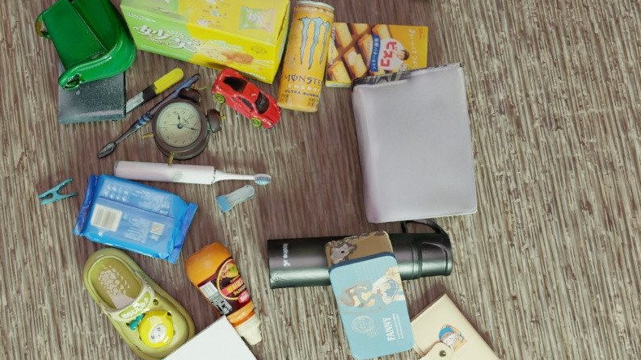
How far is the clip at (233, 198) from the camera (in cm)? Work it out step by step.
Edge pixels: (218, 205), (255, 190)
Actual span across the line of sight ≈ 5.6 cm
Span in the image = √((255 - 218)² + (205 - 190)²) = 40 px
Focal length ≈ 740 px
Depth = focal length × actual span / span in the image = 740 × 5.6 / 40 = 103.6 cm
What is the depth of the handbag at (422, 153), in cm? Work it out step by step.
Edge pixels: (405, 71), (424, 219)
Actual span across the line of sight ≈ 19.9 cm
Span in the image = √((424 - 405)² + (219 - 71)²) = 149 px
Depth = focal length × actual span / span in the image = 740 × 19.9 / 149 = 98.8 cm
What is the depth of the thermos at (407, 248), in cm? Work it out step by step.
Edge pixels: (268, 269), (451, 246)
Actual span across the line of sight ≈ 25.0 cm
Span in the image = √((451 - 268)² + (269 - 246)²) = 184 px
Depth = focal length × actual span / span in the image = 740 × 25.0 / 184 = 100.5 cm
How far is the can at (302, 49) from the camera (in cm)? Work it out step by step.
Edge pixels: (317, 1), (296, 111)
Actual span across the line of sight ≈ 15.4 cm
Span in the image = √((317 - 296)² + (111 - 1)²) = 112 px
Depth = focal length × actual span / span in the image = 740 × 15.4 / 112 = 101.8 cm
